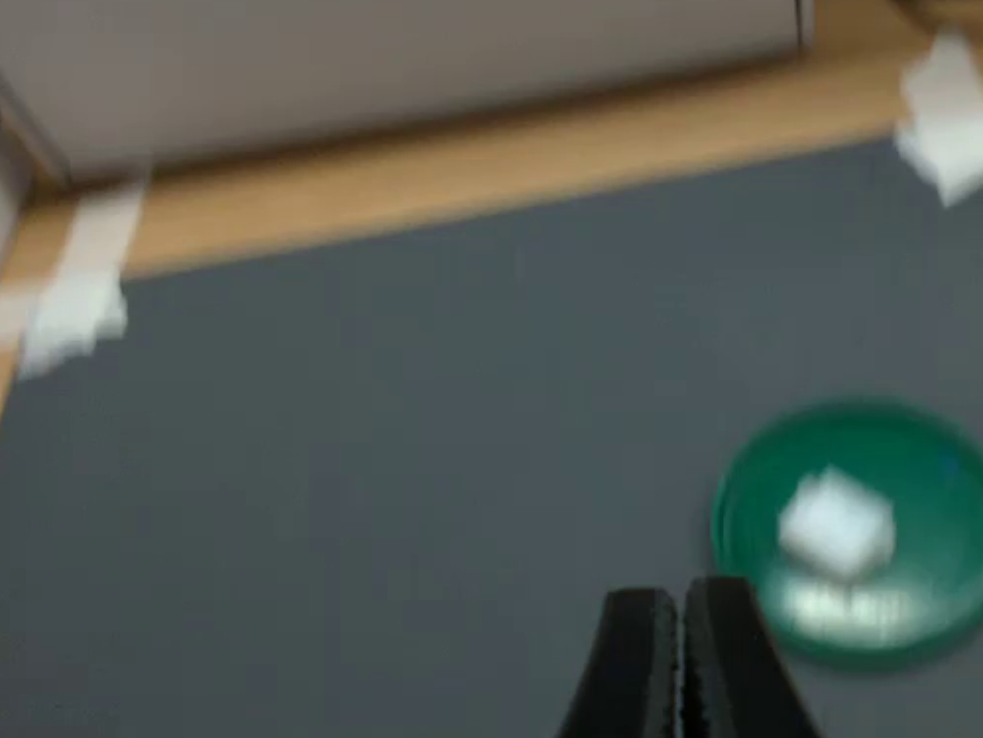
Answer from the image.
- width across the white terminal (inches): 1.3
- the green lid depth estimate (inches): 13.5
